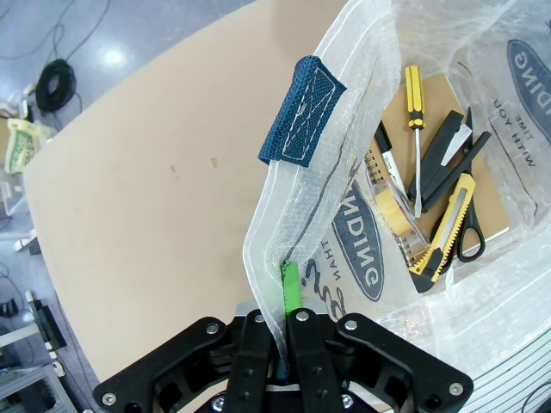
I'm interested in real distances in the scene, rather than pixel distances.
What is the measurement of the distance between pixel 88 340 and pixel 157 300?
18.4cm

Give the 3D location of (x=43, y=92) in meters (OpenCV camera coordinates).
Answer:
(-1.494, -0.762, 1.518)

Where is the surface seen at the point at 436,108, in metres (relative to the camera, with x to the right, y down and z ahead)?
(0.184, -0.115, 0.309)

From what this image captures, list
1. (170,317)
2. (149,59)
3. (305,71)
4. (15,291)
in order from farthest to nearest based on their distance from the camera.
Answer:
1. (15,291)
2. (149,59)
3. (170,317)
4. (305,71)

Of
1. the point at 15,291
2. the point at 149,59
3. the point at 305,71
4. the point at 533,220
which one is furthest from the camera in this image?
the point at 15,291

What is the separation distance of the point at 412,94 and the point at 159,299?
1.344 feet

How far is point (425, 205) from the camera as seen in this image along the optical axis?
0.297m

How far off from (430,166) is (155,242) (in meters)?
0.352

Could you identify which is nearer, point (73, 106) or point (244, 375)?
point (244, 375)

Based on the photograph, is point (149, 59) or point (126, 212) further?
point (149, 59)

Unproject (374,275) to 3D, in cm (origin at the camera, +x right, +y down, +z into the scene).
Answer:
(7.8, 5.1, 23.1)

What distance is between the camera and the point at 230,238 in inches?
15.01

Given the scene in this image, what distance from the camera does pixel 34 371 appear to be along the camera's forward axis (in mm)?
1414

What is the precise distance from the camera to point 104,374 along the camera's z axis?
430mm

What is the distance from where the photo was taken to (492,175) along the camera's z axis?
0.319m

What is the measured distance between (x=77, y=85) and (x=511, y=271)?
2.031 meters

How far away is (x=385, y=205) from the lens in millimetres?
320

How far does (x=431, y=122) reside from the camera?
0.308 m

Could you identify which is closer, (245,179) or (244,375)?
(244,375)

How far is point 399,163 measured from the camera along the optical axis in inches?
12.43

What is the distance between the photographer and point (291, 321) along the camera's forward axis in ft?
0.353

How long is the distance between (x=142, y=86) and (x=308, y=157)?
0.385 meters

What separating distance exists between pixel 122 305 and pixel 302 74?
43.4 centimetres
